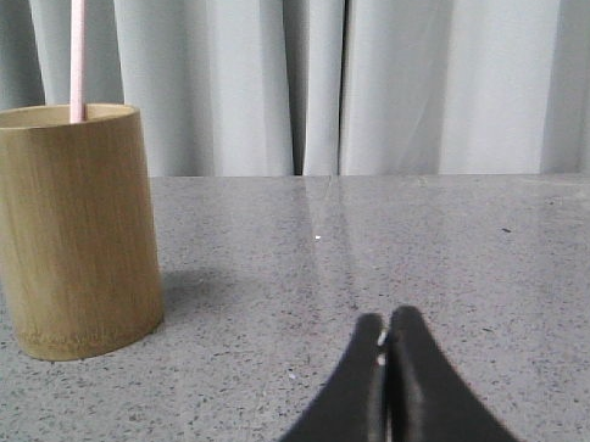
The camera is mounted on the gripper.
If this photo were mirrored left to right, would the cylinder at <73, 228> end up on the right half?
yes
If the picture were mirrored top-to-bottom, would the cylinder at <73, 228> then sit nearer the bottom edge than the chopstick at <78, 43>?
no
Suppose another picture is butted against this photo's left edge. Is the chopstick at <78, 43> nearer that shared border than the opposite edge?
yes
